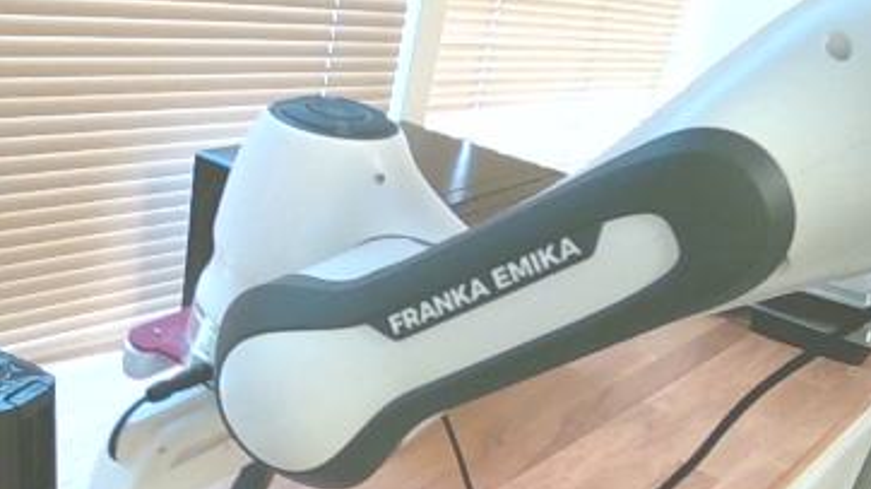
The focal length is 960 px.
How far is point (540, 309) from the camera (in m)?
0.36
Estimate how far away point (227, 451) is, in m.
0.60
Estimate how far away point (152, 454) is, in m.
0.53
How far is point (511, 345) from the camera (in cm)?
36.6
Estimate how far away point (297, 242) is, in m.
0.49
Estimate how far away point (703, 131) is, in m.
0.33
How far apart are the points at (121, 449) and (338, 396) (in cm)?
18.5
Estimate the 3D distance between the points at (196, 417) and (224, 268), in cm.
8.9
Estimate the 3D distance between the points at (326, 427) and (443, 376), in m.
0.06
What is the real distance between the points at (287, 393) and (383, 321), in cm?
5.4
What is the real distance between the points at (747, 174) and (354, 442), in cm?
18.4
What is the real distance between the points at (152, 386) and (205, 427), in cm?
4.8
